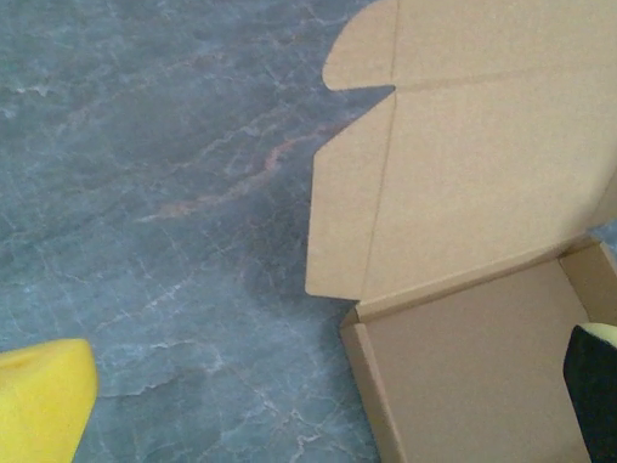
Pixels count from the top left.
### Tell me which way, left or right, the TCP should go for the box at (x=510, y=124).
That's right.

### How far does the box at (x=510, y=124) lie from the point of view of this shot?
The box at (x=510, y=124) sits about 24.7 cm away.

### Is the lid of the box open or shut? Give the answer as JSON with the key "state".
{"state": "open"}

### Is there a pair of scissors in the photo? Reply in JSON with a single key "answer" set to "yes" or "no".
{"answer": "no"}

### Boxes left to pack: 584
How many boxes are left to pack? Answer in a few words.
584 boxes

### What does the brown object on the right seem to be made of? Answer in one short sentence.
It seems to be made of cardboard.

